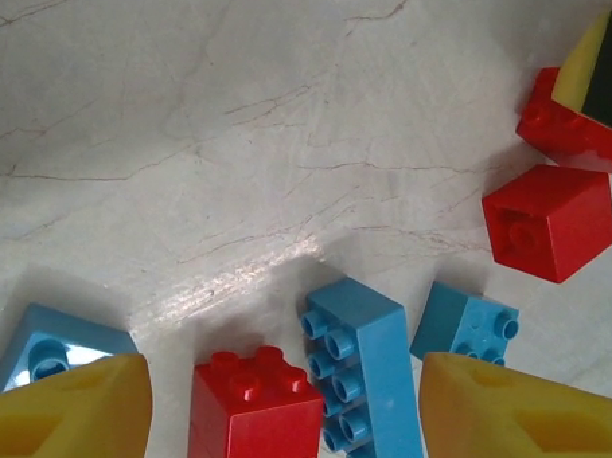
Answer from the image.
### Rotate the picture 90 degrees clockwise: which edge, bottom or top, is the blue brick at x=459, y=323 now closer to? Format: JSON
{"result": "bottom"}

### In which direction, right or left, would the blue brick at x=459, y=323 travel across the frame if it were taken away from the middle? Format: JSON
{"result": "right"}

